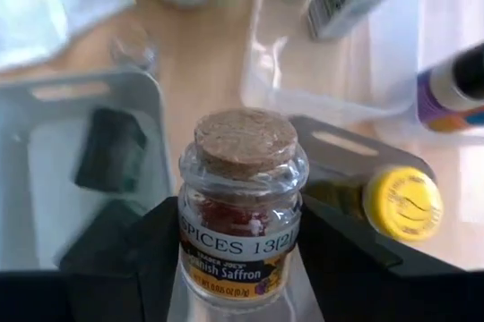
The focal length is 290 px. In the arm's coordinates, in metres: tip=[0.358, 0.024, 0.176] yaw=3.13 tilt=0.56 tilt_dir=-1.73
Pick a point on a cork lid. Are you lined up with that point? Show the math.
Cork lid: pixel (245, 143)
Where the gripper would land: (235, 210)
Gap right in the image ≈ -0.002 m
Gap up in the image ≈ 0.018 m
Image right, in the arm's axes = (cos(yaw), sin(yaw)) = (cos(3.13), sin(3.13)) = (-1.000, 0.012)
Image up, in the arm's axes = (-sin(yaw), cos(yaw)) = (-0.012, -1.000)
Move = gap right · image right + gap up · image up = -0.002 · (-1.000, 0.012) + 0.018 · (-0.012, -1.000) = (0.002, -0.018) m
Goal = tip + move = (0.358, 0.024) + (0.002, -0.018) = (0.360, 0.006) m
Length of the move = √(0.002² + (-0.018)²) = 0.018 m
Lined up (within 0.02 m)? 0.018 < 0.02, so yes
